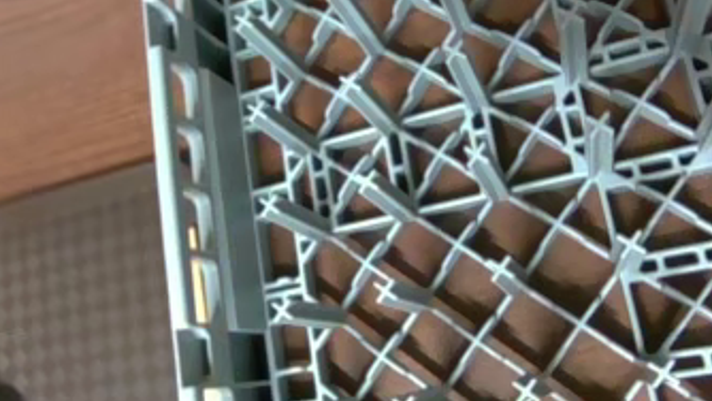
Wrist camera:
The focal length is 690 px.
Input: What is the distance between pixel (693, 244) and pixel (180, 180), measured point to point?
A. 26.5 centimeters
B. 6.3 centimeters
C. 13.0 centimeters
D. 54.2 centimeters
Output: A. 26.5 centimeters
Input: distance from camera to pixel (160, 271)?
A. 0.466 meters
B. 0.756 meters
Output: A. 0.466 meters
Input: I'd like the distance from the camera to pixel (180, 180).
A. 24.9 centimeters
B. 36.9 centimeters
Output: B. 36.9 centimeters
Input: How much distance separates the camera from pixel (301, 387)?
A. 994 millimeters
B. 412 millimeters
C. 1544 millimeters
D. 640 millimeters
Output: B. 412 millimeters
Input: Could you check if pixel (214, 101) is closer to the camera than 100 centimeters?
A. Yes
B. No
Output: A. Yes
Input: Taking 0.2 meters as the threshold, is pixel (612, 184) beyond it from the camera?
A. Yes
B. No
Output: A. Yes
